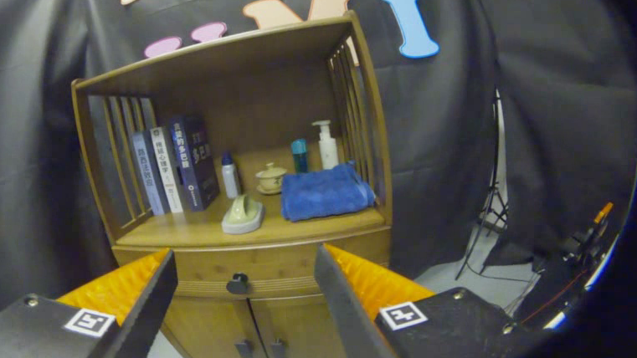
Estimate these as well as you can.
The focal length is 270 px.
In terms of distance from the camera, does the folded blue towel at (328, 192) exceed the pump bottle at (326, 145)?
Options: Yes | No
No

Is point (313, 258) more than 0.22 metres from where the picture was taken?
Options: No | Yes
Yes

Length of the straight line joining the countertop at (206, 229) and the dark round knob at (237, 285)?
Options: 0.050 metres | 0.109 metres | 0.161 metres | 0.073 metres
0.161 metres

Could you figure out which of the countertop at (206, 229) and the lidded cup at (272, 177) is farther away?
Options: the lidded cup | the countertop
the lidded cup

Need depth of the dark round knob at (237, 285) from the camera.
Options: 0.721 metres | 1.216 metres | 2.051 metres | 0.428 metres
0.428 metres

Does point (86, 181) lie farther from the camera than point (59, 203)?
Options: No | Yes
Yes

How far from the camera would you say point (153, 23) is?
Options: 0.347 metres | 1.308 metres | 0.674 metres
0.674 metres

